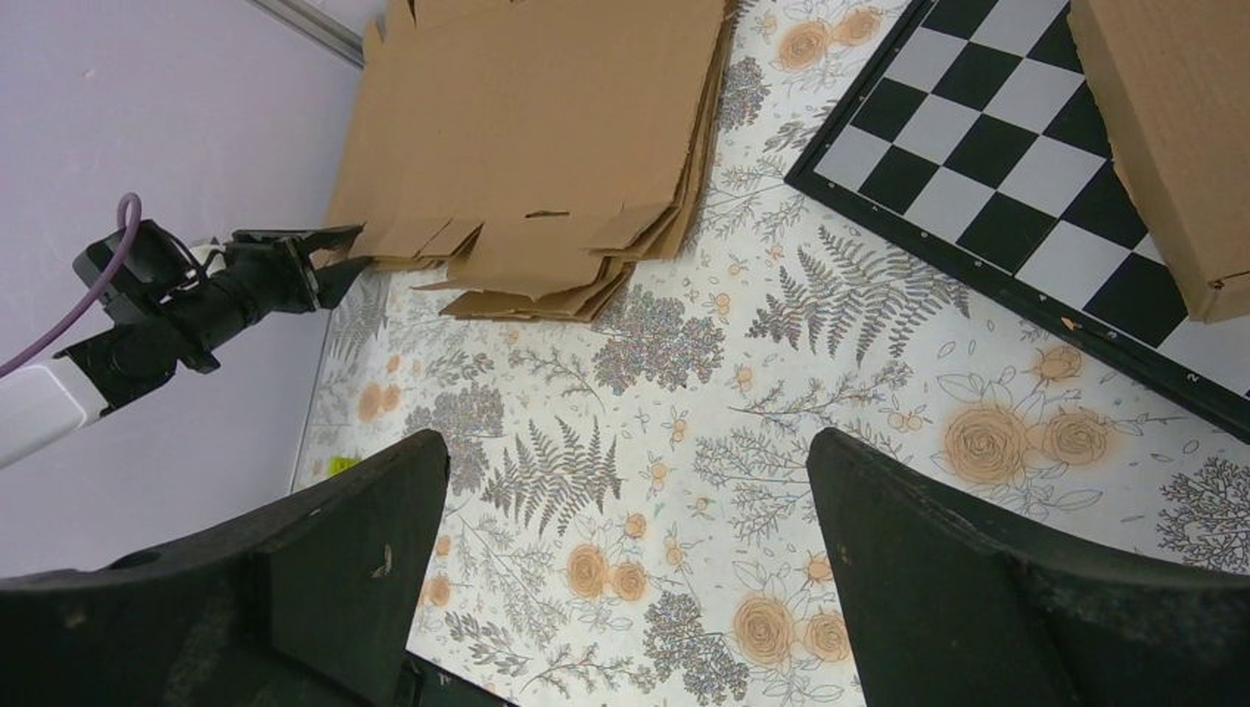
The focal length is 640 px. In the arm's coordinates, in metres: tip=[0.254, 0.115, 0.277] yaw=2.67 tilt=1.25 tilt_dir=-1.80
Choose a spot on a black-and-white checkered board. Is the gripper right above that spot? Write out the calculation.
Black-and-white checkered board: at (957, 155)
Where the gripper would land: (922, 503)
Error right in the picture ≈ 0.051 m
Error up in the picture ≈ 0.192 m
Picture right, in the arm's axes = (cos(yaw), sin(yaw)) = (cos(2.67), sin(2.67)) = (-0.891, 0.454)
Picture up, in the arm's axes = (-sin(yaw), cos(yaw)) = (-0.454, -0.891)
Move = error right × picture right + error up × picture up = 0.051 × (-0.891, 0.454) + 0.192 × (-0.454, -0.891) = (-0.133, -0.148) m
Target = tip + move = (0.254, 0.115) + (-0.133, -0.148) = (0.121, -0.033) m
Length of the move = √((-0.133)² + (-0.148)²) = 0.199 m
Lined up (within 0.02 m)? 0.199 ≥ 0.02, so no
